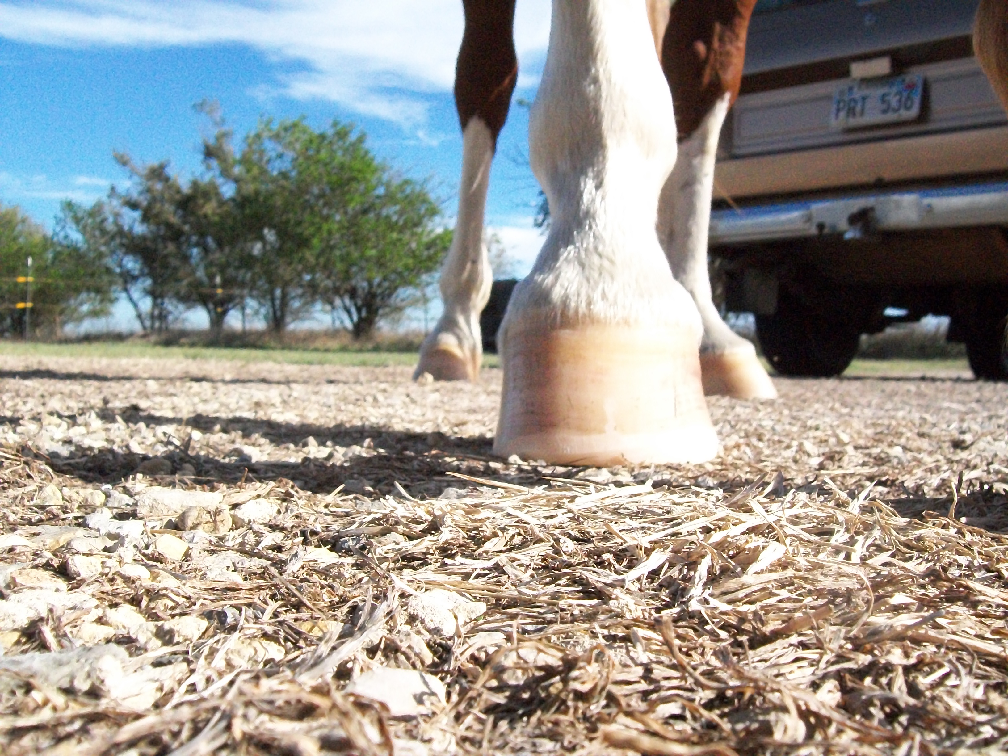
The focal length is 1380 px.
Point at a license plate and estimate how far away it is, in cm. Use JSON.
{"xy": [877, 102], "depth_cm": 422.6}
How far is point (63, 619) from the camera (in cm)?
183.2
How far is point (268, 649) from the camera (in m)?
1.82
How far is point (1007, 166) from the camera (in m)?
4.14
